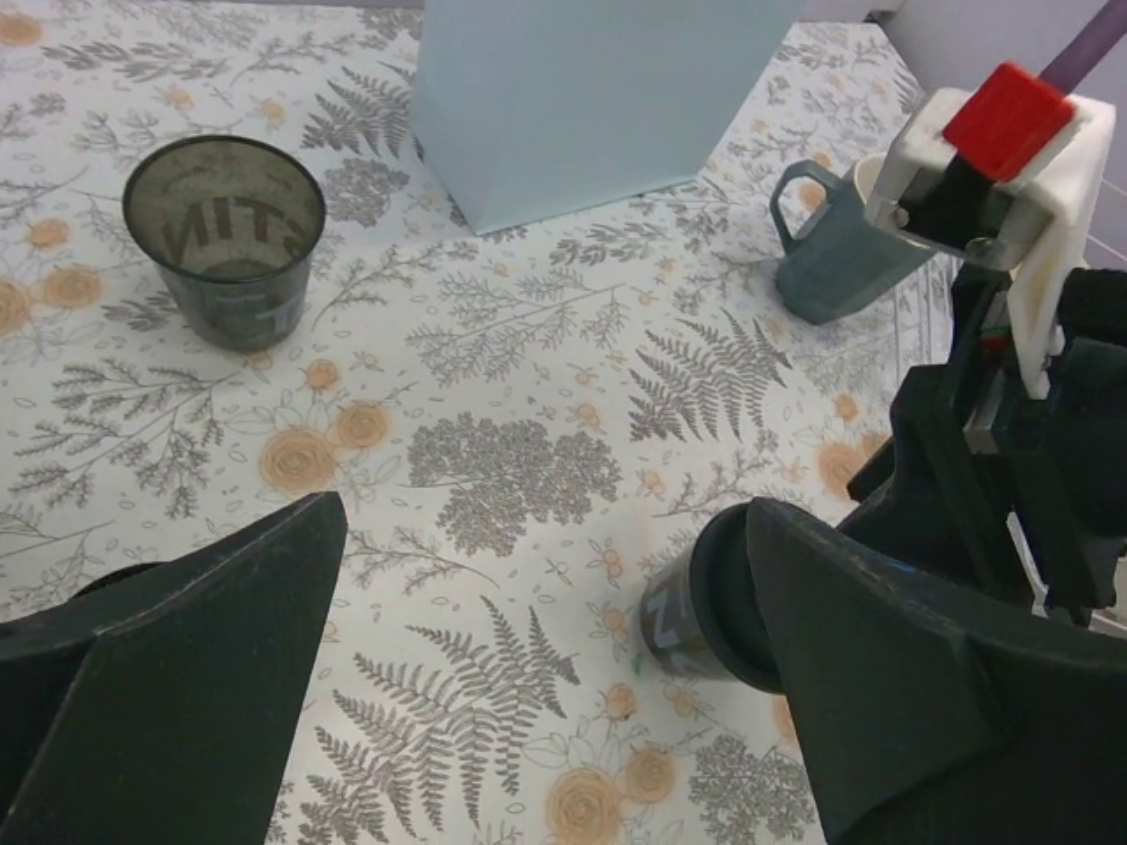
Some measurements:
width of the plain grey cup at pixel (224,210): 3.4 inches.
the grey handled mug at pixel (842,263) observed depth: 18.9 inches.
